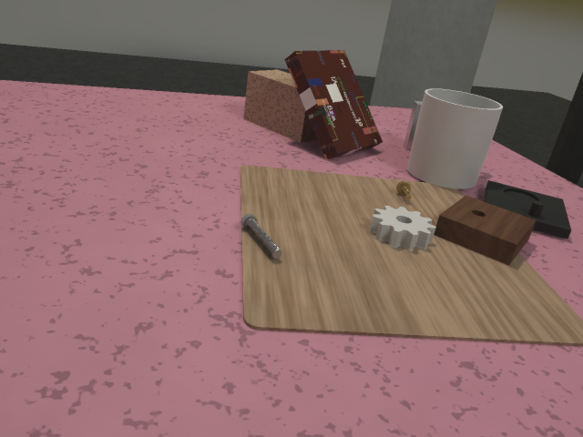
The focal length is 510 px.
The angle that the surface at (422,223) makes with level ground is 1 deg.
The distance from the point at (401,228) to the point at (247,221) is 12.6 cm.
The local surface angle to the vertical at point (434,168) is 3 deg.
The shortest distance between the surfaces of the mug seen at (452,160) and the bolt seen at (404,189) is 5.3 cm.
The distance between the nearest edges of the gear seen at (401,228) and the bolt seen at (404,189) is 4.6 cm.
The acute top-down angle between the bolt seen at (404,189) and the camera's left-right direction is 89 deg.
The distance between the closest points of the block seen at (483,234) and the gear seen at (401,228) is 0.6 cm.
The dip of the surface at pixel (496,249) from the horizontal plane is 90 deg.
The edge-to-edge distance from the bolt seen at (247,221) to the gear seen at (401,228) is 9.4 cm.
